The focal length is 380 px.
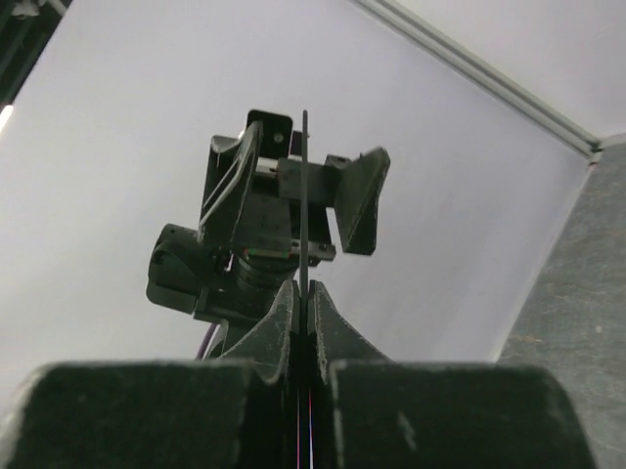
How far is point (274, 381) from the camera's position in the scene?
0.142 feet

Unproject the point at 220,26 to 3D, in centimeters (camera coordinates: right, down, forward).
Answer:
(-15.4, -35.5, 64.6)

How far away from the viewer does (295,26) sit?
2.181ft

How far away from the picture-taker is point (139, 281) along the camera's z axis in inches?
25.35

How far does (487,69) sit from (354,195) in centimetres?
61.2

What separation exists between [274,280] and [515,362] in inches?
20.86

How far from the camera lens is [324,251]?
27.2 centimetres

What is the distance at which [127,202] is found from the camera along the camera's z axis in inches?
24.91

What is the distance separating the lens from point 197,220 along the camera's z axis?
654 millimetres

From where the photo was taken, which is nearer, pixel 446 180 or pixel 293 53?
pixel 293 53

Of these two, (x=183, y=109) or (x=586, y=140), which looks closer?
(x=183, y=109)

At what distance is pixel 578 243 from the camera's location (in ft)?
2.10

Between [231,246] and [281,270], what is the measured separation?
60 mm

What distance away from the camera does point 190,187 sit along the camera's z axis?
64.9cm

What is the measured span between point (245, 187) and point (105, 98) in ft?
1.77

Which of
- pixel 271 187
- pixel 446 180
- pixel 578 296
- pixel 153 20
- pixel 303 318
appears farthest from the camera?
pixel 446 180

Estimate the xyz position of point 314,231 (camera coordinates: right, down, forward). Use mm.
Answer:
(2, -3, 287)
